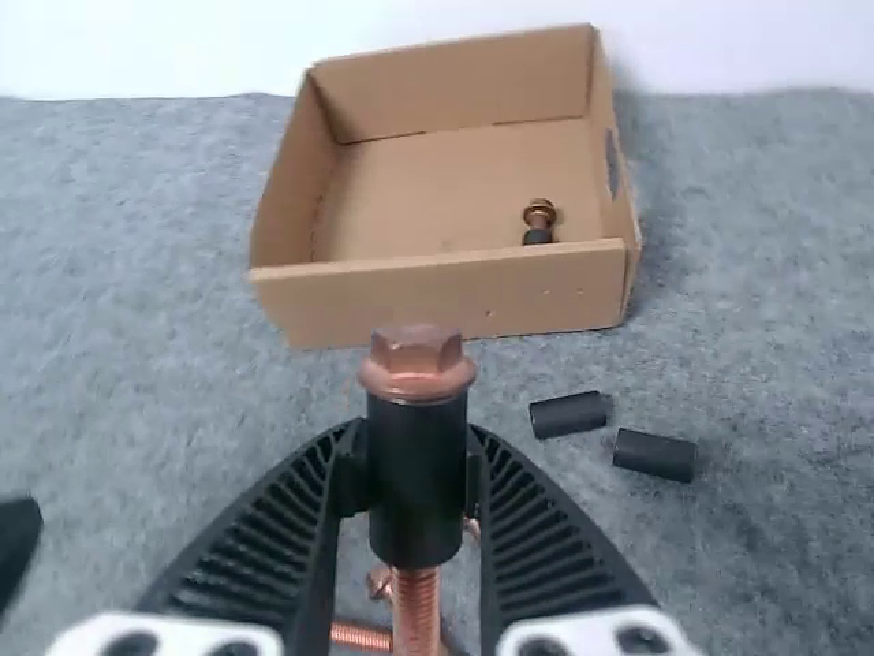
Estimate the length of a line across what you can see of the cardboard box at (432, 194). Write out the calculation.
Real span ≈ 20.0 cm
Edges: (256, 215), (623, 172)
Span in pixels = √((623 − 256)² + (215 − 172)²) = 370 px
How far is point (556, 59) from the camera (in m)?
0.398
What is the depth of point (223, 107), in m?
0.519
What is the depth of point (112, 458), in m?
0.339
